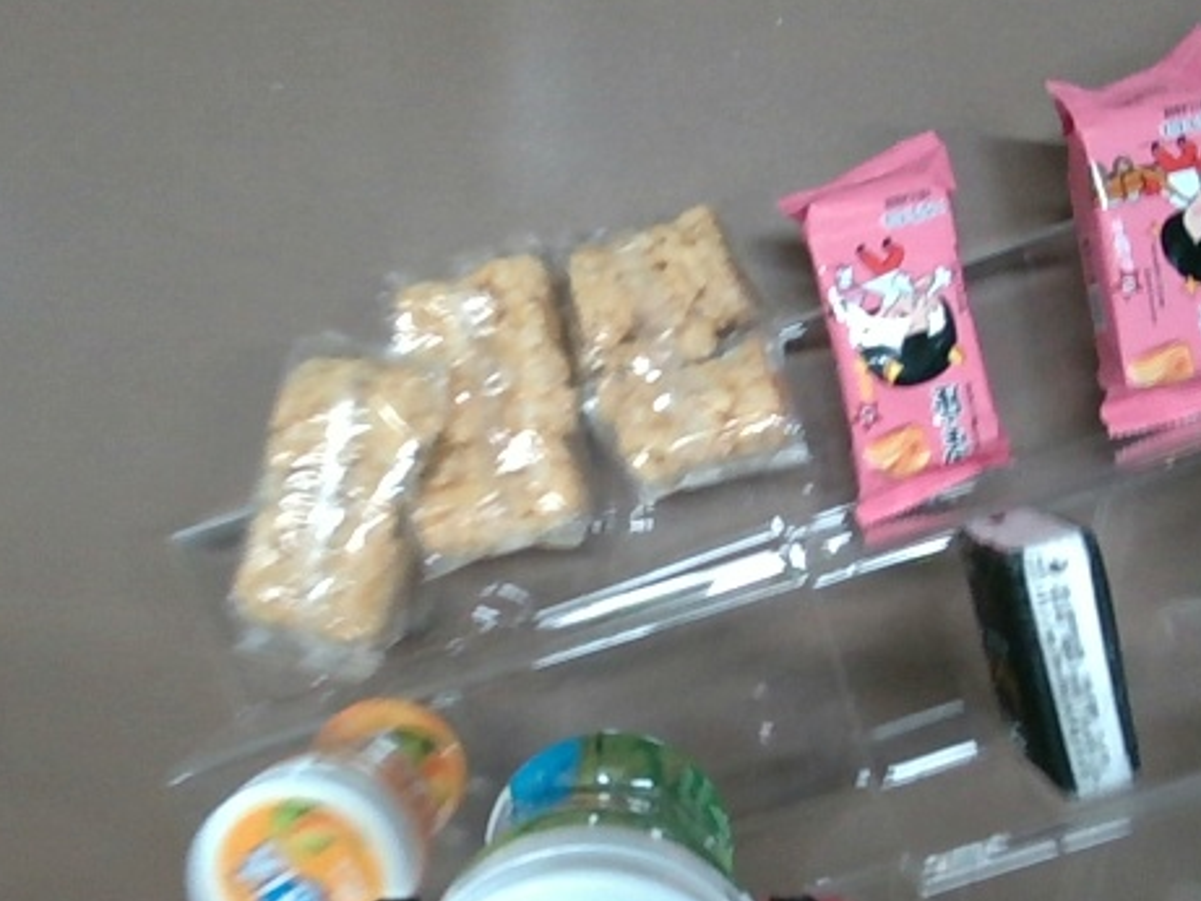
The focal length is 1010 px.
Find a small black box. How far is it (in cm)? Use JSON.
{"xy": [1051, 647], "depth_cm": 27.4}
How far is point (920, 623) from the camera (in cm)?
41.5
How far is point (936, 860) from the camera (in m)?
0.43
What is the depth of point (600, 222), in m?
0.40
